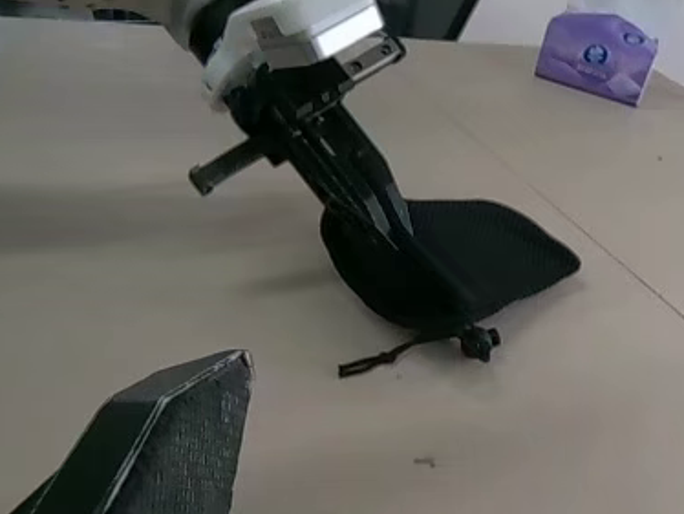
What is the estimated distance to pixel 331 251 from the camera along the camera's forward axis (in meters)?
0.381

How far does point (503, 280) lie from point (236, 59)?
17.6 cm

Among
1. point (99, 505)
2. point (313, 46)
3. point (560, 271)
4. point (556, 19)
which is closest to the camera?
point (99, 505)

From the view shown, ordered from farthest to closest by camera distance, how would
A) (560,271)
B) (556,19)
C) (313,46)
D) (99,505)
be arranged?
(556,19)
(560,271)
(313,46)
(99,505)

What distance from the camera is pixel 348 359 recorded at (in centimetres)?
33.0

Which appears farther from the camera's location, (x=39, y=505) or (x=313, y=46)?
(x=313, y=46)

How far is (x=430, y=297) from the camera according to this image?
359 millimetres

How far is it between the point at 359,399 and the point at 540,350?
4.03 inches

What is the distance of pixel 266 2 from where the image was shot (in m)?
0.302

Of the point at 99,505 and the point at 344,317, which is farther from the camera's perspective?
the point at 344,317

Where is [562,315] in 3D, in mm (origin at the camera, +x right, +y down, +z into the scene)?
(121, 32, 384)

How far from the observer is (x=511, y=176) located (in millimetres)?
532

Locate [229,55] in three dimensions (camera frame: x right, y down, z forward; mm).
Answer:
(-48, -87, 325)

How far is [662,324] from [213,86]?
26.9 centimetres

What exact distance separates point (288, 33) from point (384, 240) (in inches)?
4.19

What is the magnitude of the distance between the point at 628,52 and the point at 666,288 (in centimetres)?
39.9

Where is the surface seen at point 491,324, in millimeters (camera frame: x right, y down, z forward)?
(77, 35, 365)

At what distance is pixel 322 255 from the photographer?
39.9 centimetres

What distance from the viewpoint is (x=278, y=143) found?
34.4 centimetres

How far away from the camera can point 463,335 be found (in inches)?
13.66

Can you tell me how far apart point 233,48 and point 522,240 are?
20.3 cm

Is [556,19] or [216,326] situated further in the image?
[556,19]

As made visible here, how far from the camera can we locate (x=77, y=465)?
70 mm
